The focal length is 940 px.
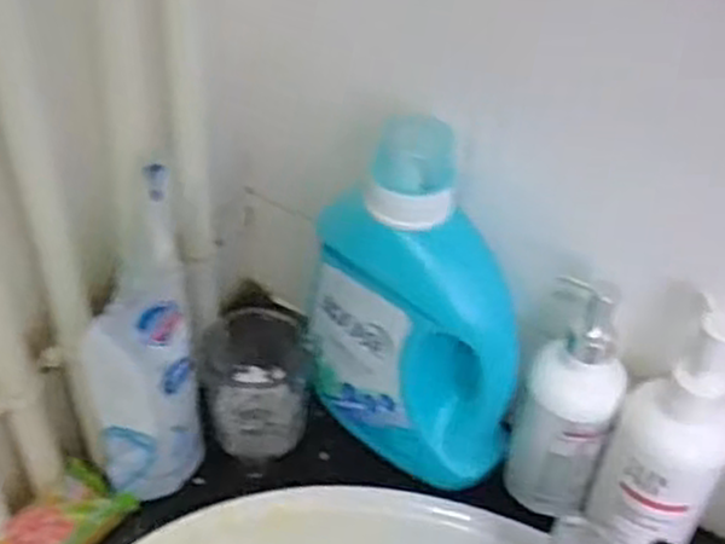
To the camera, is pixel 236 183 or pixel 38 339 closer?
pixel 38 339

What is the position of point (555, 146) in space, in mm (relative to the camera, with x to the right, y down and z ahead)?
(126, -82, 617)

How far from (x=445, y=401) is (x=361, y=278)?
109mm

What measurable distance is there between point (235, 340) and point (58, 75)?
280 mm

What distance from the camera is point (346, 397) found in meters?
0.724

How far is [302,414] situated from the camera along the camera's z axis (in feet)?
2.398

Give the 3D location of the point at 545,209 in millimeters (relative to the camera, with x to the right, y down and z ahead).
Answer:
(124, -42, 638)

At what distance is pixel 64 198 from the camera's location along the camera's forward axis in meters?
0.598

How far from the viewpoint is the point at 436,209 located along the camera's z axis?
616mm

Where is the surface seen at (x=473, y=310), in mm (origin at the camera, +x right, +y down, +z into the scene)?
(75, 26, 639)

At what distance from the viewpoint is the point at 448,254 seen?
0.636m

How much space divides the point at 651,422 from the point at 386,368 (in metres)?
0.184

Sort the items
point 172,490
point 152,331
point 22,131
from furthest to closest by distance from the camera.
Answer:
1. point 172,490
2. point 152,331
3. point 22,131

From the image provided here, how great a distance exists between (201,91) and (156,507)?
309 millimetres

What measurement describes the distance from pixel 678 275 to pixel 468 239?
0.444 ft

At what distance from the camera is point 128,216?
2.122 feet

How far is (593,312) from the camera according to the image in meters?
0.620

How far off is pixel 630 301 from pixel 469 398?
13.0 cm

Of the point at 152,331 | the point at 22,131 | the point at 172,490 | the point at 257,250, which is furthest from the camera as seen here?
the point at 257,250

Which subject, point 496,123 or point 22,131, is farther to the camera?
point 496,123

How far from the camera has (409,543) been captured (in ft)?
2.195

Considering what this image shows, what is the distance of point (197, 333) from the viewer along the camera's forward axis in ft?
2.232

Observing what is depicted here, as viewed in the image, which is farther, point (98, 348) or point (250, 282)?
point (250, 282)
